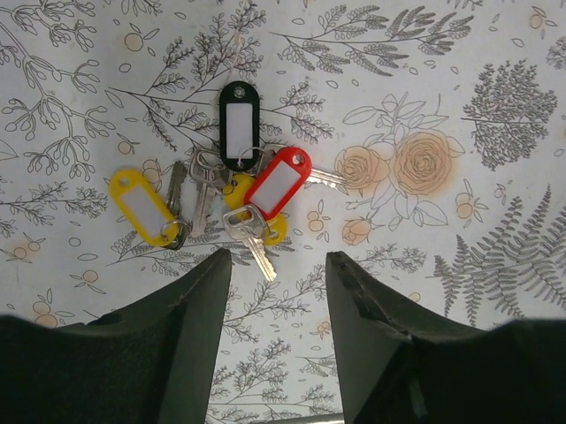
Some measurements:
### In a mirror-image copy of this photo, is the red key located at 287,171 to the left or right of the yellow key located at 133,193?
left

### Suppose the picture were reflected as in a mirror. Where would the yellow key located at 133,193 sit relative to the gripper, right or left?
right

